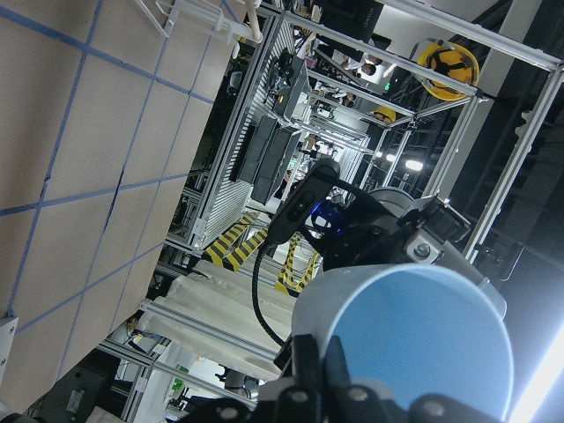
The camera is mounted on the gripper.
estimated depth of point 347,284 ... 6.7 in
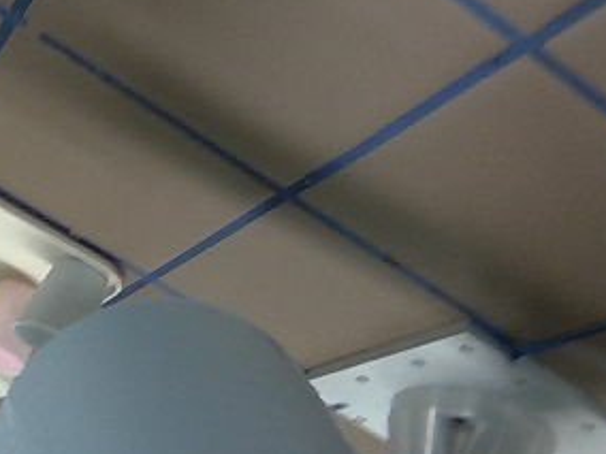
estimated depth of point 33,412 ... 6.6 in
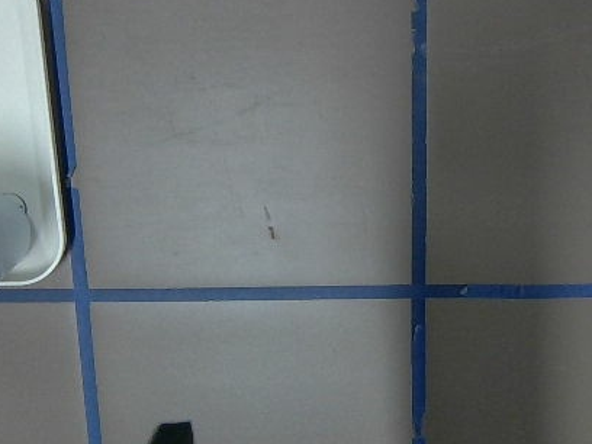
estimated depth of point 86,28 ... 17.7 in
